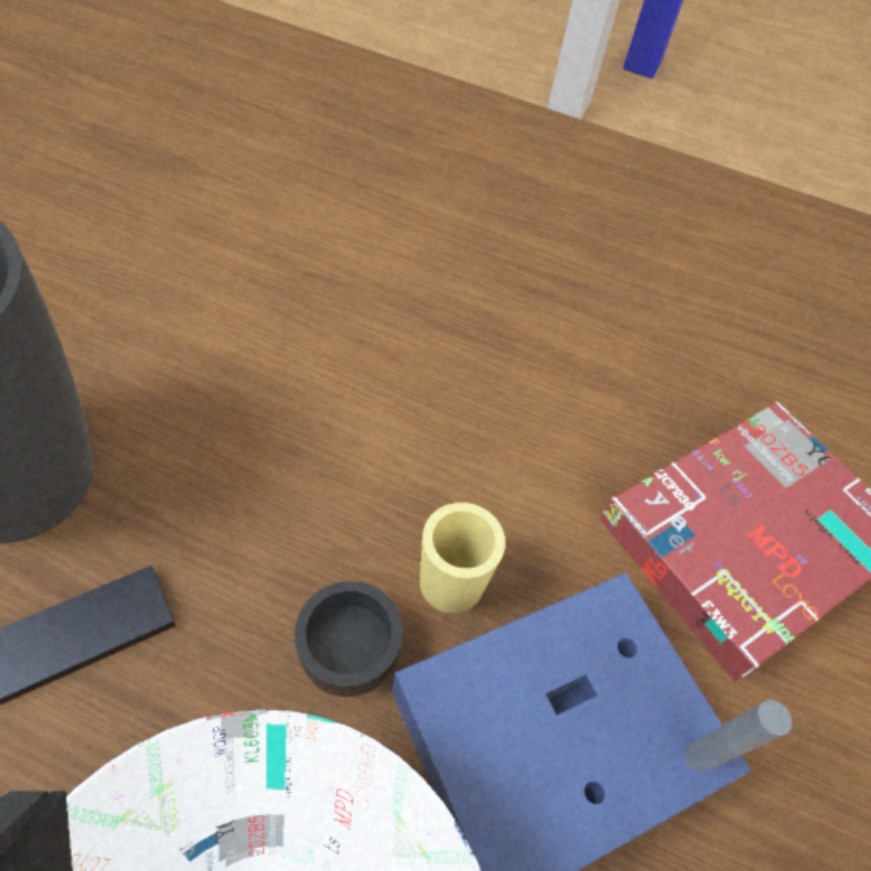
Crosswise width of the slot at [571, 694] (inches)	0.4
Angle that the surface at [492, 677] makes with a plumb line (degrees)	90
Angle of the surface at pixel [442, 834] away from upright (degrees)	22
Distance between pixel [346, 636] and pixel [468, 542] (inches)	2.7
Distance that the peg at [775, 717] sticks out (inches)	2.4
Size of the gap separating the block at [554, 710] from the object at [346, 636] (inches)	0.2
